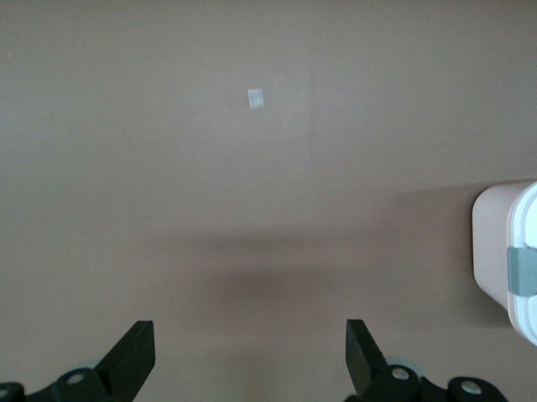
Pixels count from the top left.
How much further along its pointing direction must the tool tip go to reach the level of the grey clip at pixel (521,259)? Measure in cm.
24.7 cm.

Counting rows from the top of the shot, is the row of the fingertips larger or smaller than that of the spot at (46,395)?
Smaller.

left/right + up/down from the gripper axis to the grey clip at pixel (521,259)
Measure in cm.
Right 33.0 cm, down 2.9 cm.

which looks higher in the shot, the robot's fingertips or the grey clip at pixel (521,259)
The grey clip at pixel (521,259).

